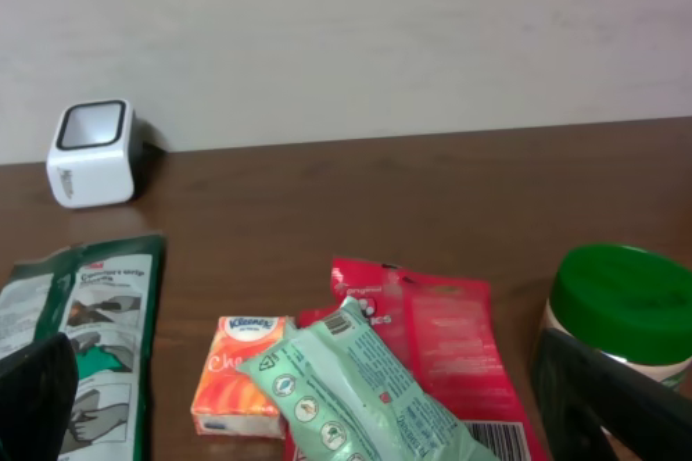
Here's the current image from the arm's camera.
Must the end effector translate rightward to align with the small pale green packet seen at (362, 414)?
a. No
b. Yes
b. Yes
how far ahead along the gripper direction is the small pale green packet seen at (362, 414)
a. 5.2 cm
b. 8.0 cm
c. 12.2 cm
b. 8.0 cm
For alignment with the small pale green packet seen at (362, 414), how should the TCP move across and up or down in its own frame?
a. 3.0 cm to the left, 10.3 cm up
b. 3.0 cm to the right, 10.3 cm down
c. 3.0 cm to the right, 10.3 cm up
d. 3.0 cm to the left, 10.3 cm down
b. 3.0 cm to the right, 10.3 cm down
